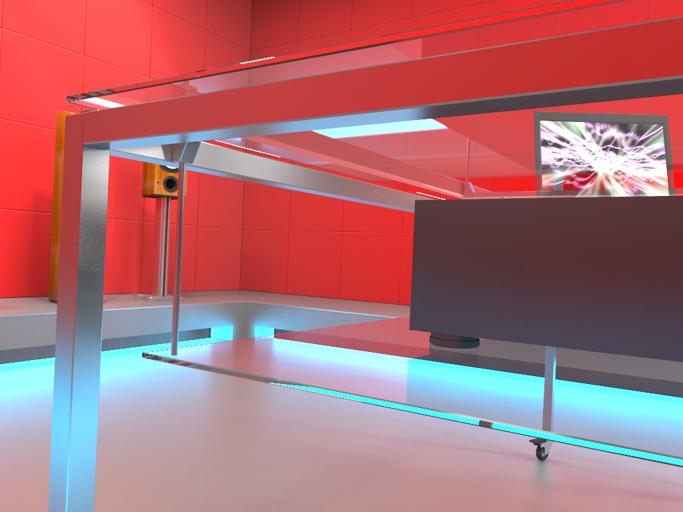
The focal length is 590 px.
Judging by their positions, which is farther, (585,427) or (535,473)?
(535,473)

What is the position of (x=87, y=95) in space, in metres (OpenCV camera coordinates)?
(-0.19, -0.12, 0.45)

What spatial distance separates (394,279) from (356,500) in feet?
9.20

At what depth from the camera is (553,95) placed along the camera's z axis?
0.27 m

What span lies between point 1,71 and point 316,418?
8.81 ft

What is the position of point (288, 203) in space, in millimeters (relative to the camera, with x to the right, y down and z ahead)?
(-419, -419, 4678)

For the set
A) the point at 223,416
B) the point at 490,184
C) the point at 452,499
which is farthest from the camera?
the point at 223,416

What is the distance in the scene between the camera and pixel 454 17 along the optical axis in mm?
3940

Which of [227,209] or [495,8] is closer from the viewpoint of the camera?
[495,8]

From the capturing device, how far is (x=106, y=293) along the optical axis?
388 cm

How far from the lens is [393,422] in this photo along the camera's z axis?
81.3 inches

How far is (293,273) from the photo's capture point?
4.63 m

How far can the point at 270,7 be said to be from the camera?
190 inches

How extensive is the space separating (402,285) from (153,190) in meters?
1.75

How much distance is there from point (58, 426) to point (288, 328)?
10.5 feet

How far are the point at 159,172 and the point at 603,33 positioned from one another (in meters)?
3.55

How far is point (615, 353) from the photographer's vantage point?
530 millimetres

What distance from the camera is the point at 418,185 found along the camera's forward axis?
90cm

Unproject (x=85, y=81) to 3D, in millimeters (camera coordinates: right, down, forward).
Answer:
(-1603, -1094, 3697)

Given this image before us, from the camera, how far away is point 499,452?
1789mm

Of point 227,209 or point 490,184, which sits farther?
point 227,209

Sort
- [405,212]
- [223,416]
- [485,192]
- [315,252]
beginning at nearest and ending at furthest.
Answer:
[485,192] → [223,416] → [405,212] → [315,252]

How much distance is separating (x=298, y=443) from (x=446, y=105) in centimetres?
164
